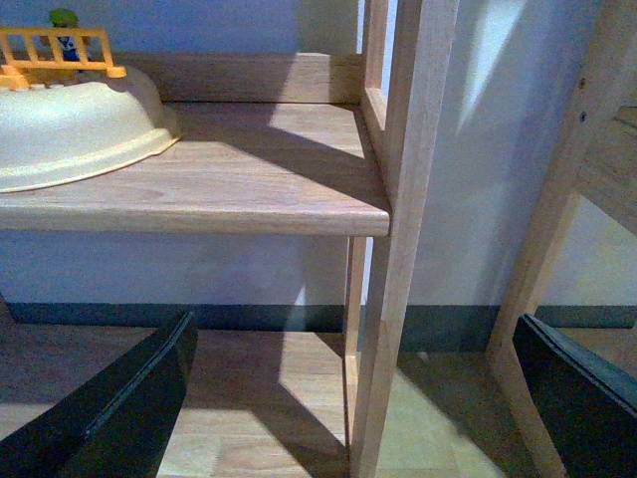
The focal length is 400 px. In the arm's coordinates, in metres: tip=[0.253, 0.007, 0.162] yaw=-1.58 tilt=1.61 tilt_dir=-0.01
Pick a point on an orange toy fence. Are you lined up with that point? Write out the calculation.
Orange toy fence: at (55, 51)
Where the gripper would land if lowered straight down: (342, 441)
Offset right in the image ≈ -0.204 m
Offset up in the image ≈ 0.242 m
Image right, in the arm's axes = (cos(yaw), sin(yaw)) = (cos(-1.58), sin(-1.58)) = (-0.009, -1.000)
Image up, in the arm's axes = (-sin(yaw), cos(yaw)) = (1.000, -0.009)
Move = offset right * image right + offset up * image up = -0.204 * (-0.009, -1.000) + 0.242 * (1.000, -0.009) = (0.244, 0.202) m
Target = tip + move = (0.253, 0.007) + (0.244, 0.202) = (0.497, 0.209) m
Distance to move = sqrt(0.244^2 + 0.202^2) = 0.317 m
Lined up (within 0.02 m)? 0.317 >= 0.02, so no
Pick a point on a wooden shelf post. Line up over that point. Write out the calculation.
Wooden shelf post: at (398, 240)
Where the gripper would land if lowered straight down: (342, 441)
Offset right in the image ≈ 0.044 m
Offset up in the image ≈ 0.146 m
Image right, in the arm's axes = (cos(yaw), sin(yaw)) = (cos(-1.58), sin(-1.58)) = (-0.009, -1.000)
Image up, in the arm's axes = (-sin(yaw), cos(yaw)) = (1.000, -0.009)
Move = offset right * image right + offset up * image up = 0.044 * (-0.009, -1.000) + 0.146 * (1.000, -0.009) = (0.146, -0.045) m
Target = tip + move = (0.253, 0.007) + (0.146, -0.045) = (0.399, -0.038) m
Distance to move = sqrt(0.146^2 + (-0.045)^2) = 0.153 m
Lined up already (within 0.02 m)? 0.153 >= 0.02, so no
